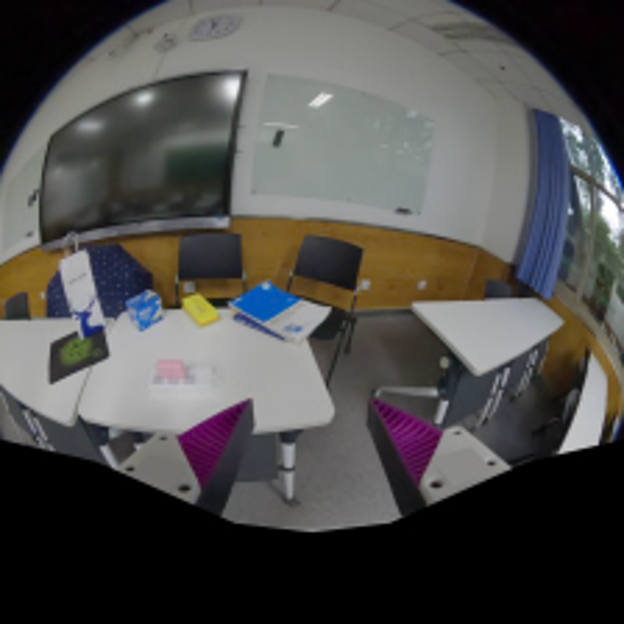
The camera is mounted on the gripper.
1. quick check: the white table at [174, 377] or the dark screen at [140, 160] closer to cam?
The white table
2. quick check: the whiteboard at [335, 146] or the blue box at [266, 310] closer to cam?
The blue box
3. quick check: the surface at [268, 151] or the surface at [182, 135] closer to cam?
The surface at [182, 135]
